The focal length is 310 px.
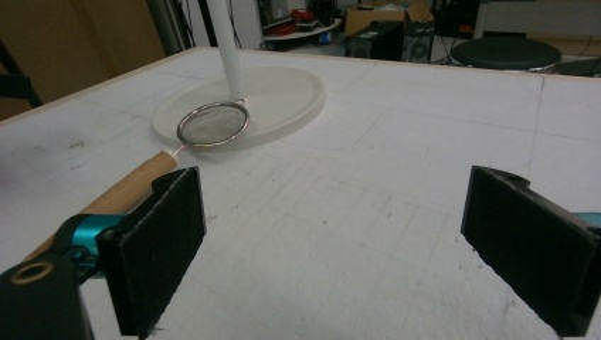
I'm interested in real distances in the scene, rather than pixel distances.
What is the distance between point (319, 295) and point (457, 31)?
2214 millimetres

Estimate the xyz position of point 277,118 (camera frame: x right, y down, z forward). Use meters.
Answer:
(-0.024, -0.053, 0.320)

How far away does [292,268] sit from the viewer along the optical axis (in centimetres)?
18.4

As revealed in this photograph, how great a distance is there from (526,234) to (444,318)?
98 mm

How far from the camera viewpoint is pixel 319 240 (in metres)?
0.20

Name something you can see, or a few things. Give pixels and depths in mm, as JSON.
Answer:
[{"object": "strainer", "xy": [213, 123], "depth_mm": 329}]

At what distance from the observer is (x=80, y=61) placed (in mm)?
1675

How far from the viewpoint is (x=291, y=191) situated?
0.789 feet

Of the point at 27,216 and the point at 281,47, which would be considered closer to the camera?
the point at 27,216

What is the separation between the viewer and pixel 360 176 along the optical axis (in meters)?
0.24

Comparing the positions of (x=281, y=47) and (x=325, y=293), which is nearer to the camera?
(x=325, y=293)

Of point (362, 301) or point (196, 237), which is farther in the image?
point (362, 301)

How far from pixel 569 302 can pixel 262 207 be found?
0.613ft

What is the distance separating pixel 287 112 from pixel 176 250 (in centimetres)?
26.2

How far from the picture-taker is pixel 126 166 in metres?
0.30

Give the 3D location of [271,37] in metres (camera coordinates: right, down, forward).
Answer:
(-0.273, -1.254, 2.918)

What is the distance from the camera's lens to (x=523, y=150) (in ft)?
0.81

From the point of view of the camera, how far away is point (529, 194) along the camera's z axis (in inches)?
2.89
